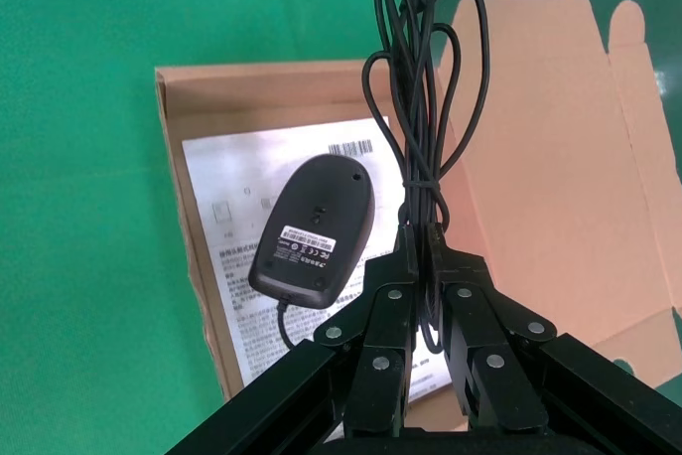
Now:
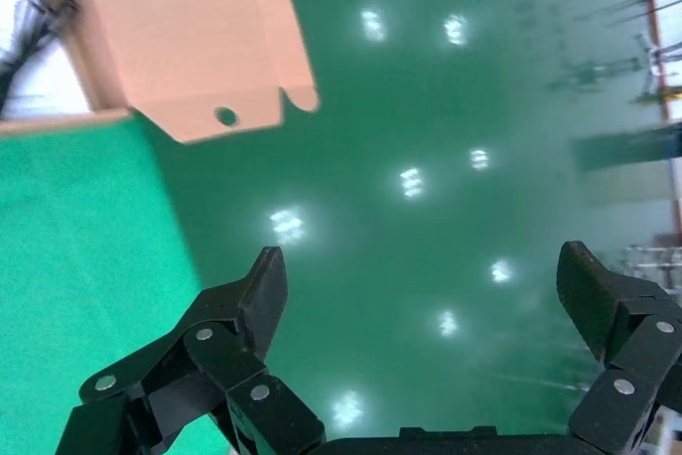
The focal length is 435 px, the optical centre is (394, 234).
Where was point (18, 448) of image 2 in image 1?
out of view
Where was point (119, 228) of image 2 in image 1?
out of view
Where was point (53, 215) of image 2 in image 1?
out of view
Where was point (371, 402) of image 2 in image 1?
out of view
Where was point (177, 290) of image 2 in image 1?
out of view
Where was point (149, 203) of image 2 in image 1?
out of view
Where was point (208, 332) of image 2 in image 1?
on the gripper
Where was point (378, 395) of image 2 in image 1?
out of view
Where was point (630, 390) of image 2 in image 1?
on the gripper
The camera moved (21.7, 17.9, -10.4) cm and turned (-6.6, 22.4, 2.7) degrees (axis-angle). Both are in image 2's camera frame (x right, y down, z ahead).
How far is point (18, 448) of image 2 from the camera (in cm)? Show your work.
In image 1: out of view, so can't triangulate
Depth by eye ≈ 36.9 cm
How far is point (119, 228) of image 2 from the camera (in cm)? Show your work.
In image 1: out of view, so can't triangulate
Depth by eye ≈ 44.5 cm
